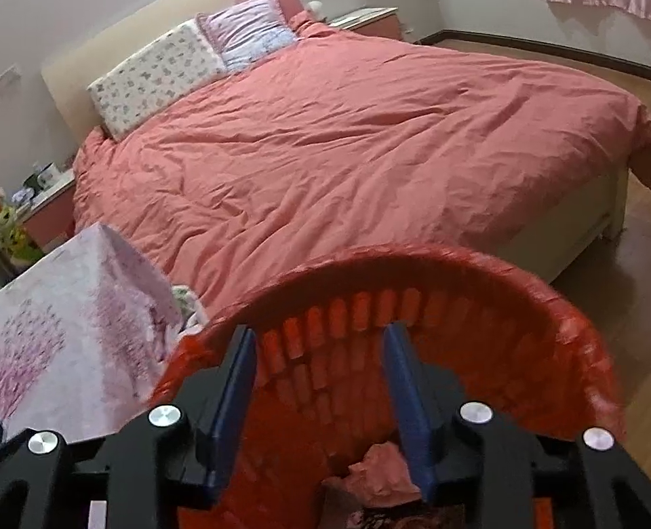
From the lens, the salmon cover @ (357, 143) is about 96.4 centimetres away.
From where the picture was taken, the spot at (88, 28) is about 172.7 centimetres away.
The distance from the camera to the spot at (553, 319) is 20.4 centimetres.
Looking at the spot at (649, 278) and the spot at (609, 101), what sits nearer the lens is the spot at (609, 101).
